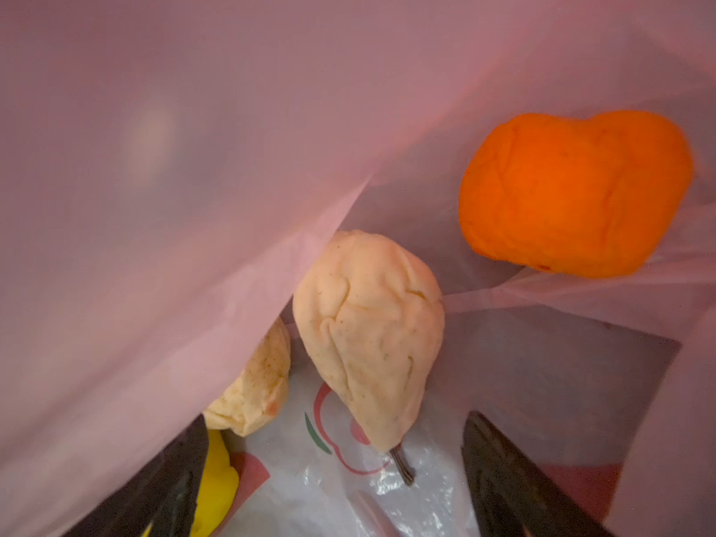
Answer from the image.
The displacement from the fingertips to the cream fruit in the end-effector frame is 0.016 meters to the right, 0.012 meters up and 0.029 meters forward.
